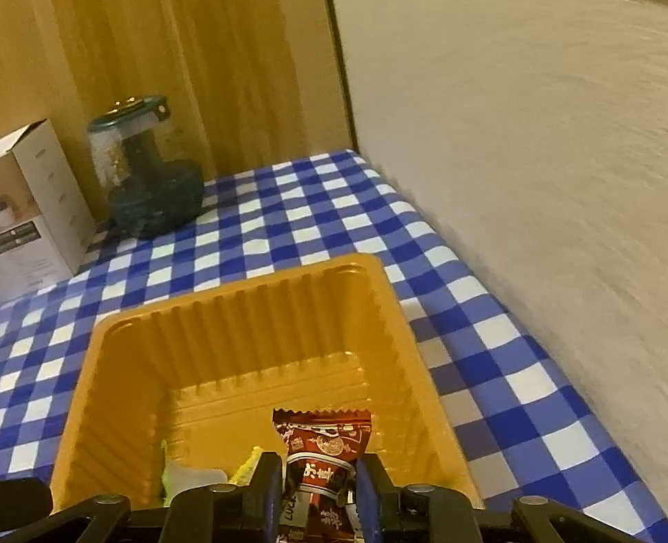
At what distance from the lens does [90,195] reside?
673 millimetres

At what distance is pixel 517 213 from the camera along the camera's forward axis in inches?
13.63

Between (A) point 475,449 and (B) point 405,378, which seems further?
(A) point 475,449

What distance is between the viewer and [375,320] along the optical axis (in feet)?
1.08

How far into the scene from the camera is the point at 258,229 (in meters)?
0.58

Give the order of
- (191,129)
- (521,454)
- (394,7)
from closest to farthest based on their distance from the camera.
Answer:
1. (521,454)
2. (394,7)
3. (191,129)

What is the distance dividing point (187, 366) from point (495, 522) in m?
0.32

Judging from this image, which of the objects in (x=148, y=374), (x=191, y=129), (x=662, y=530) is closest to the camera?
(x=662, y=530)

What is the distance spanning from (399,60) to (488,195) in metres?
0.19

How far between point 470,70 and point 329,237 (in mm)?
240

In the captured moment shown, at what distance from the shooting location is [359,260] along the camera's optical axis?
1.191 feet

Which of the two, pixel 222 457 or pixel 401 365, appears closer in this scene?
pixel 401 365

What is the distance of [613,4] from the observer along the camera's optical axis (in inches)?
7.40

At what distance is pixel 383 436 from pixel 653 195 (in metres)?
0.21

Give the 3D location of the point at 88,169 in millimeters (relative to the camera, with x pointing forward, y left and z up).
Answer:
(657, 338, 151)

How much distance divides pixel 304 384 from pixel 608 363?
8.10 inches

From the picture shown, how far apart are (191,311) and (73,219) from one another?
0.37 metres

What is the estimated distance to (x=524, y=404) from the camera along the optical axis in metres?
0.31

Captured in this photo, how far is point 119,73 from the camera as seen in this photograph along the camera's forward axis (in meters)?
0.61

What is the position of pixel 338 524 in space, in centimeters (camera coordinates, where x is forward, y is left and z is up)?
(12.5, -0.2, -6.6)

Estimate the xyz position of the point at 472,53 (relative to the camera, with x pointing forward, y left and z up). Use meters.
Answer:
(0.339, -0.098, 0.158)

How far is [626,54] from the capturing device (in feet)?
0.64

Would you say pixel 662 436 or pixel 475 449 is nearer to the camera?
pixel 662 436
